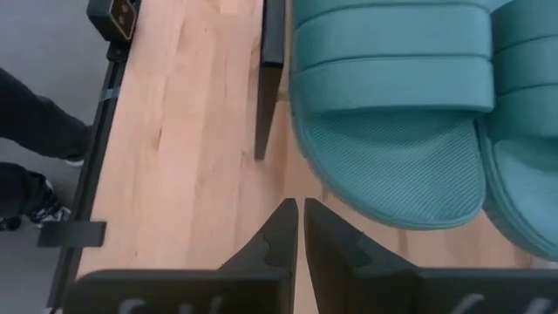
**Please tell me the depth of pixel x=62, y=204 as seen from the camera. Use metres. Use a full sentence.**
Looking through the camera, pixel x=62, y=204 is about 1.003 m away.

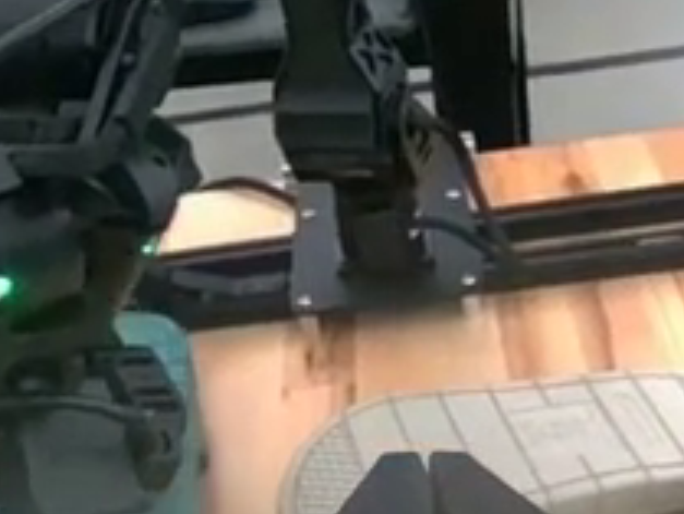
**Please tell me the depth of pixel x=312, y=358 as seen from the camera. Use metres. Use a full sentence.**
Looking through the camera, pixel x=312, y=358 is about 0.673 m away.

